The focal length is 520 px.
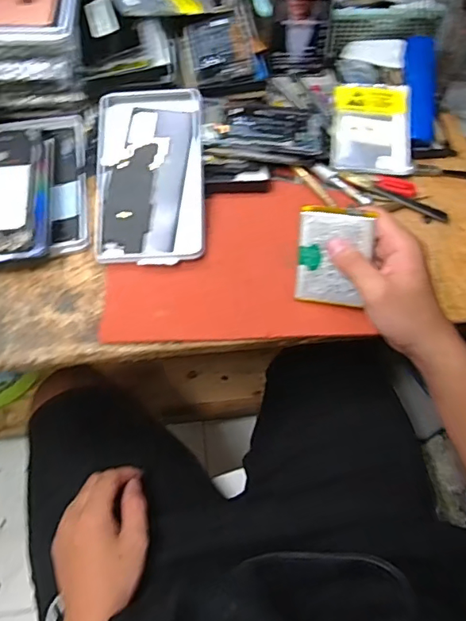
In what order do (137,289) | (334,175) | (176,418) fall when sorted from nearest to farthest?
(137,289) < (334,175) < (176,418)

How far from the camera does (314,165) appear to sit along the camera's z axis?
21.02 inches

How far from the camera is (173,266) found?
1.614ft

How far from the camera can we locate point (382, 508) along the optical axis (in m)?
0.572

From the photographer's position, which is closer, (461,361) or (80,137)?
(461,361)

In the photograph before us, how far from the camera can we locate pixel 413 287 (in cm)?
41.5

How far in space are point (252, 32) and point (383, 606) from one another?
57.0 centimetres

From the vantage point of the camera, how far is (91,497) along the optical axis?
52.4 centimetres

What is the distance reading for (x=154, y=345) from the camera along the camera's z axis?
471 mm

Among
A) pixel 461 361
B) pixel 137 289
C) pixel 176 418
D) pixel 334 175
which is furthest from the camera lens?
pixel 176 418

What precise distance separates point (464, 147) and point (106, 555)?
556mm

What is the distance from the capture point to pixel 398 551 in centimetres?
54.1

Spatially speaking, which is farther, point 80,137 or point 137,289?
point 80,137

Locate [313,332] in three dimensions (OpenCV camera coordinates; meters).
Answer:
(0.073, 0.015, 0.468)

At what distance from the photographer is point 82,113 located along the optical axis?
569mm

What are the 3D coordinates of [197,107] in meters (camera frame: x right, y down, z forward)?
(-0.037, -0.213, 0.509)

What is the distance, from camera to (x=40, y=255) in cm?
47.9

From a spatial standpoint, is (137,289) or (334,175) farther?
(334,175)

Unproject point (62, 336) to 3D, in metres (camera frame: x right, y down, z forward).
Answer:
(-0.152, 0.018, 0.469)

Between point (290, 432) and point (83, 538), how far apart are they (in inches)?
10.41

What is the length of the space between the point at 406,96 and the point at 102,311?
396 millimetres

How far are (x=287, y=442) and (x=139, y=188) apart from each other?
1.157ft

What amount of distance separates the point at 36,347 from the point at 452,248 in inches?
15.97
